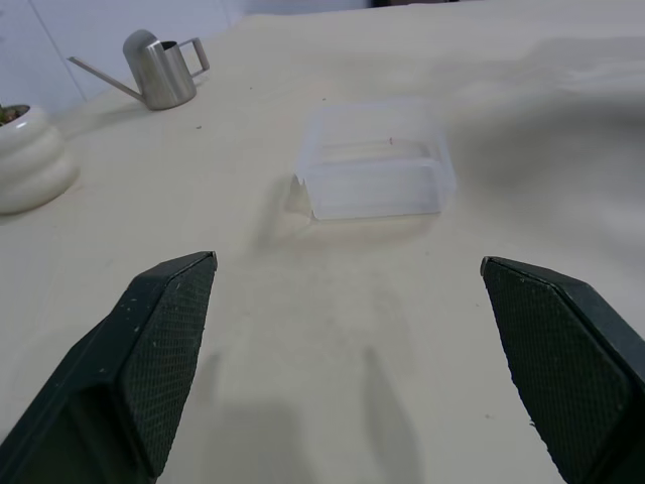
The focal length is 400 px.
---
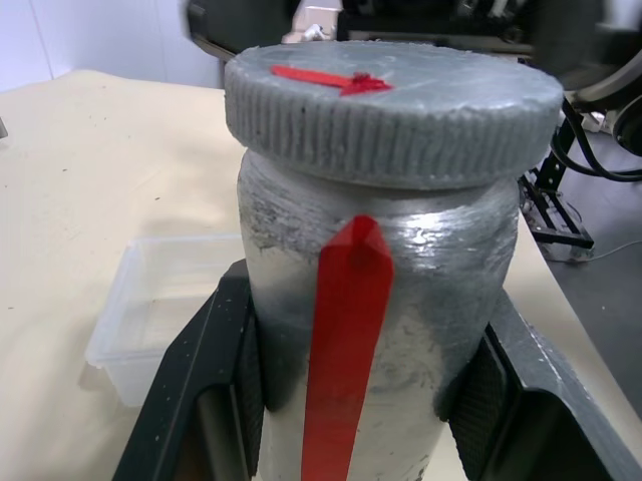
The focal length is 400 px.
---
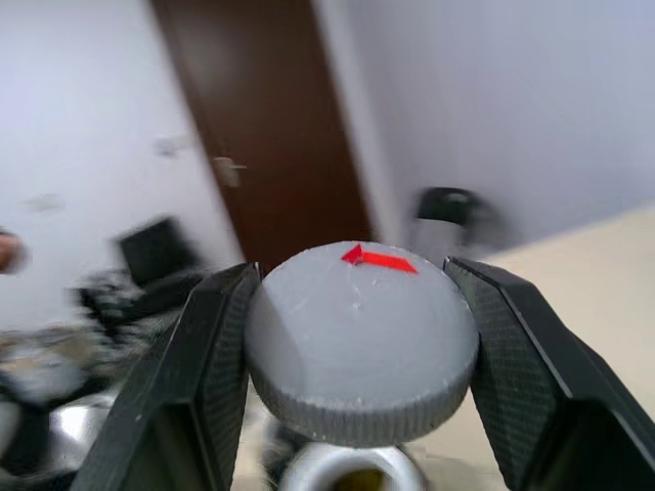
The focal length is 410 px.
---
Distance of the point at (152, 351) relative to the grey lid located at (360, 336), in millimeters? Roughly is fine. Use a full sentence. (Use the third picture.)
The grey lid located at (360, 336) and the point at (152, 351) sit about 38 millimeters from each other.
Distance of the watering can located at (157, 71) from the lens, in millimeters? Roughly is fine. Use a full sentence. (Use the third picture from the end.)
Seen from the camera, the watering can located at (157, 71) lies at a depth of 517 millimeters.
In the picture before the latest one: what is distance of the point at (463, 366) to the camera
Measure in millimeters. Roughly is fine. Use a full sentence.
The z-distance from the camera to the point at (463, 366) is 67 millimeters.
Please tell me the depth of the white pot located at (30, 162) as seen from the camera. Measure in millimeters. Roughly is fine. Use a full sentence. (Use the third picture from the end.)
The white pot located at (30, 162) lies at roughly 388 millimeters from the camera.
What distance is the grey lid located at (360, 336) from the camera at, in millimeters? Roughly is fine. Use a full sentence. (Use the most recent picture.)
The grey lid located at (360, 336) sits 78 millimeters from the camera.
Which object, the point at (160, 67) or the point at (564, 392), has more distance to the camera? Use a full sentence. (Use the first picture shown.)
Checking the point at (160, 67) against the point at (564, 392), the farther from the camera turns out to be the point at (160, 67).
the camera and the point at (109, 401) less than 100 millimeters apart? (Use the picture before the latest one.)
nope
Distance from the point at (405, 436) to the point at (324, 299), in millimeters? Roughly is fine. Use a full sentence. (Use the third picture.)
A straight line from the point at (324, 299) to the point at (405, 436) would be 31 millimeters long.
